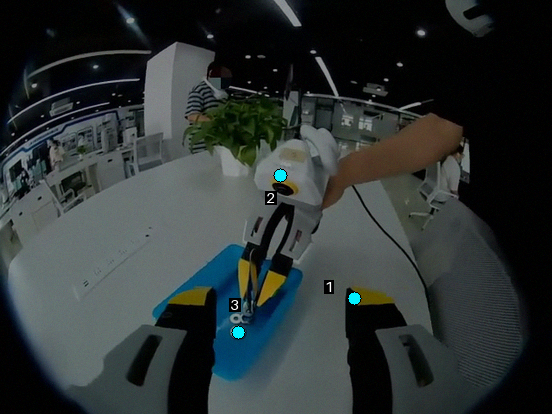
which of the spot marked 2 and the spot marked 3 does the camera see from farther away The spot marked 3 is further.
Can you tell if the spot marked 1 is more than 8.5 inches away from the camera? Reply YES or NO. NO
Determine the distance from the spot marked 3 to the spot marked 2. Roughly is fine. About 8 inches apart.
